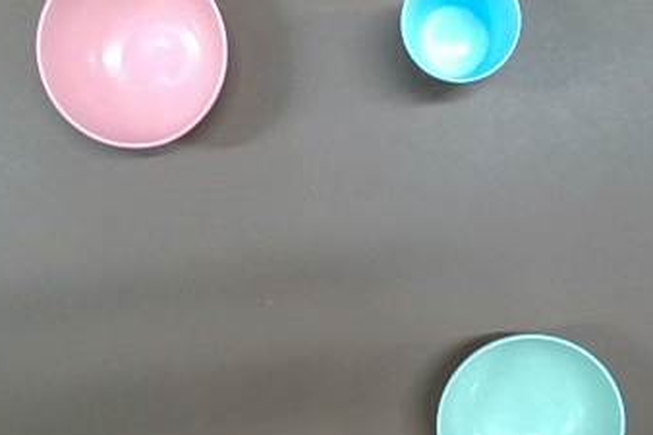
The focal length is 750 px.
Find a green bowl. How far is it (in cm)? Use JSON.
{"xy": [532, 410], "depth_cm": 58.2}
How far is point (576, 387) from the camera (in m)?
0.568
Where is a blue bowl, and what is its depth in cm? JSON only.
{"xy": [460, 10], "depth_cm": 54.8}
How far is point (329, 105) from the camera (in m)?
0.564
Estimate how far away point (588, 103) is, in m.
0.556
